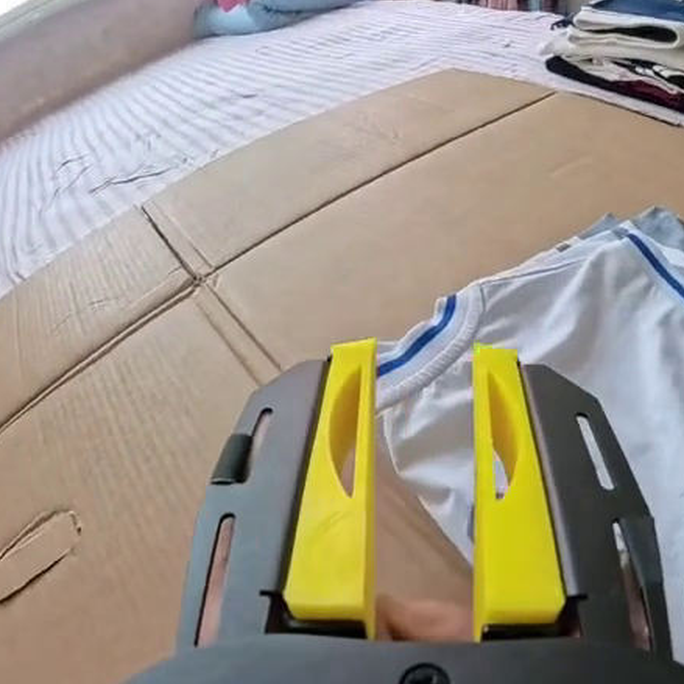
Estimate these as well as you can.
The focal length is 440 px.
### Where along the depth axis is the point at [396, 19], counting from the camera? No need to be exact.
about 151 centimetres

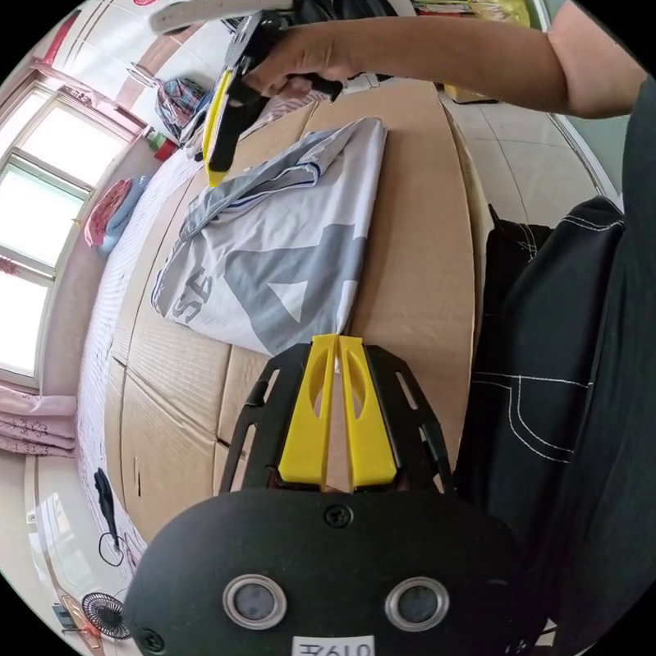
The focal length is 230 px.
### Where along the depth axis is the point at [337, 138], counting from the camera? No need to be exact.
about 32 centimetres

